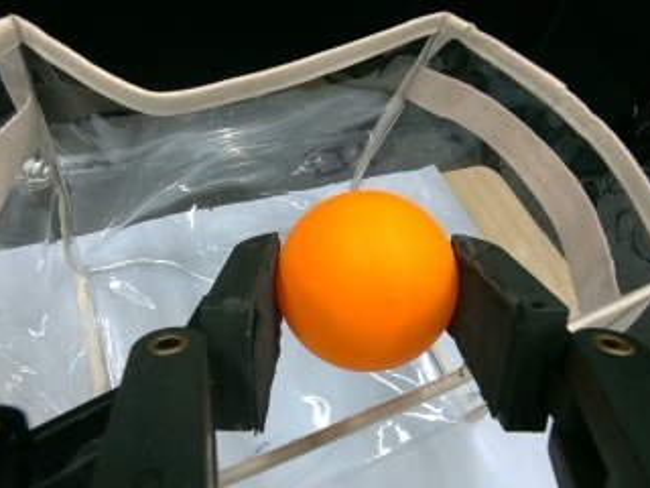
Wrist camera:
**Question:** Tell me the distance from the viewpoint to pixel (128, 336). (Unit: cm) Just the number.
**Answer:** 31.9

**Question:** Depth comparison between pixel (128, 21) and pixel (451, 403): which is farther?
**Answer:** pixel (128, 21)

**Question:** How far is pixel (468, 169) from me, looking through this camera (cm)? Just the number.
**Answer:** 50.9

